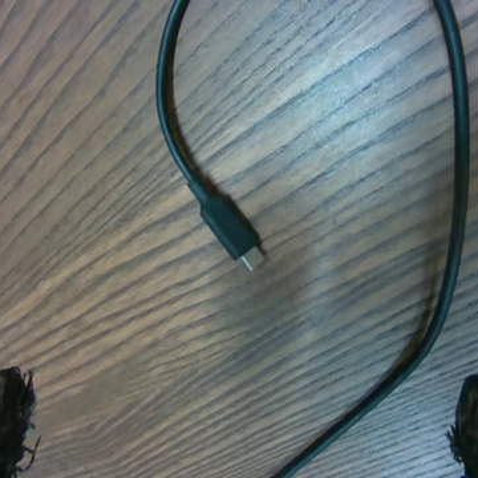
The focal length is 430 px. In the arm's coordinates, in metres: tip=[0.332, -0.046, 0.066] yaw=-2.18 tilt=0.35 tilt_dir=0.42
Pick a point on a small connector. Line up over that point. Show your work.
Small connector: at (225, 219)
Spot straight below the gripper: (310, 281)
Error right in the image ≈ -0.033 m
Error up in the image ≈ 0.022 m
Image right, in the arm's axes = (cos(yaw), sin(yaw)) = (cos(-2.18), sin(-2.18)) = (-0.572, -0.820)
Image up, in the arm's axes = (-sin(yaw), cos(yaw)) = (0.820, -0.572)
Move = error right × image right + error up × image up = -0.033 × (-0.572, -0.820) + 0.022 × (0.820, -0.572) = (0.037, 0.014) m
Target = tip + move = (0.332, -0.046) + (0.037, 0.014) = (0.369, -0.032) m
Length of the move = √(0.037² + 0.014²) = 0.040 m
Lined up to begin with (within 0.02 m)? 0.040 ≥ 0.02, so no
